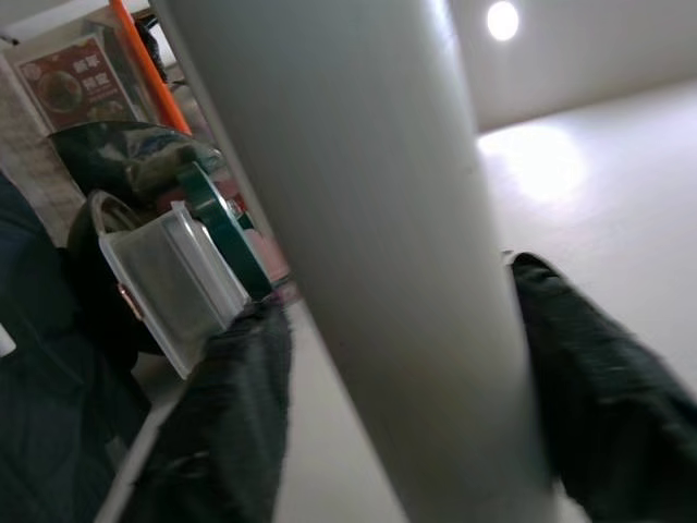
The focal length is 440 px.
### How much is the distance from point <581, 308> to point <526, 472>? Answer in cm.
Roughly 2.8 cm in a straight line.

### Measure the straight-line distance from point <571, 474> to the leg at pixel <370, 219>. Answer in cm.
roughly 4.8 cm

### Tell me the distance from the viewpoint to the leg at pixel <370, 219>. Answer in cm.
It's about 6.1 cm away.

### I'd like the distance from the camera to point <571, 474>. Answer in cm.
Looks like 6.5 cm.

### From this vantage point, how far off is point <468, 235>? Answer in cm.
6.2 cm, roughly.

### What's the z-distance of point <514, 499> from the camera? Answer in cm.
7.3 cm, roughly.

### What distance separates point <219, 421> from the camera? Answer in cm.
Close to 6.1 cm.

